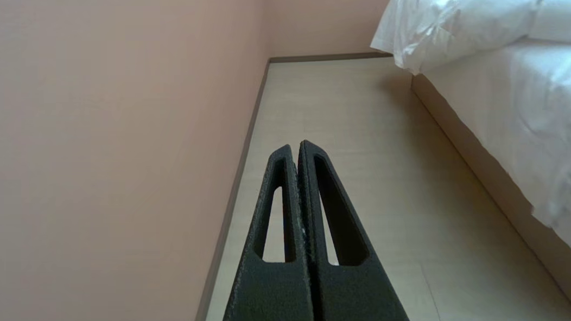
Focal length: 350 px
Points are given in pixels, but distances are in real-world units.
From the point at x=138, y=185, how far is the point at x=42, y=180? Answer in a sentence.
The distance of the point at x=138, y=185 from the point at x=42, y=180 is about 21.4 cm.
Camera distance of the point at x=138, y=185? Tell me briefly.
The depth of the point at x=138, y=185 is 56.7 cm.
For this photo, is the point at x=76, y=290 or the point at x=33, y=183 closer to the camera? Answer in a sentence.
Between the point at x=76, y=290 and the point at x=33, y=183, the lens is nearest to the point at x=33, y=183.
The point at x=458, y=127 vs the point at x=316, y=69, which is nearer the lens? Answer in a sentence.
When the point at x=458, y=127 and the point at x=316, y=69 are compared by distance to the camera, the closer is the point at x=458, y=127.
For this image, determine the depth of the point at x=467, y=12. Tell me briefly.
The point at x=467, y=12 is at a depth of 84.8 cm.
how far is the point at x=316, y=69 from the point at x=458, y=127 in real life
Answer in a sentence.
Between the point at x=458, y=127 and the point at x=316, y=69, the distance is 133.4 cm.
